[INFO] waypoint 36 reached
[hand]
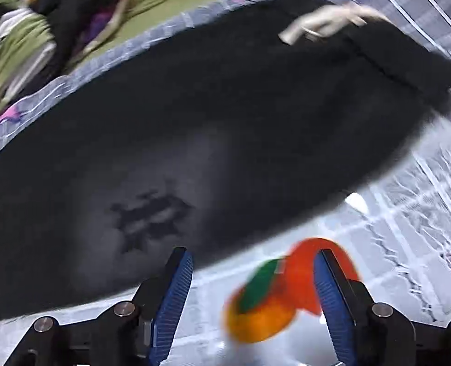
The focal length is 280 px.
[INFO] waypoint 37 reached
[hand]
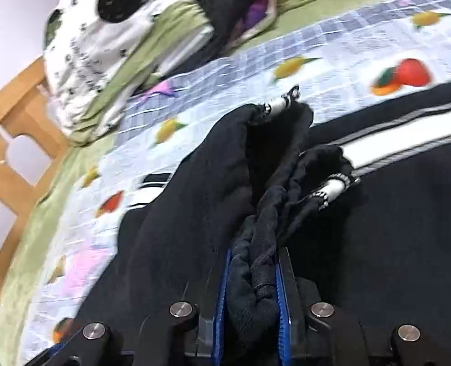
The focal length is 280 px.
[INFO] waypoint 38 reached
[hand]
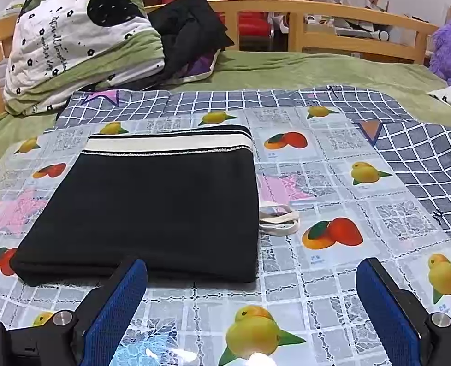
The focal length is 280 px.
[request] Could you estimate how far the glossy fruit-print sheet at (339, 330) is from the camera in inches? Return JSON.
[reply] {"answer_in": 9.7}
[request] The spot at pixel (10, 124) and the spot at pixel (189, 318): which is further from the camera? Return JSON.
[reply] {"answer": "spot at pixel (10, 124)"}
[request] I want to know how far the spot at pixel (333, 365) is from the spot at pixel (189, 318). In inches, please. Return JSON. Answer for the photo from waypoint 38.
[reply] {"answer_in": 6.0}
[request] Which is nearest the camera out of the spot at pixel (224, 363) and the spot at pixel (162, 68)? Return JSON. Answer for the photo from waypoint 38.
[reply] {"answer": "spot at pixel (224, 363)"}
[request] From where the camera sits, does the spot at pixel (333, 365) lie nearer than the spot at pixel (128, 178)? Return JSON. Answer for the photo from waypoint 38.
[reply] {"answer": true}
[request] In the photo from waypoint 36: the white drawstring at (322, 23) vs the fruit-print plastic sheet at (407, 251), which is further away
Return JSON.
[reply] {"answer": "white drawstring"}
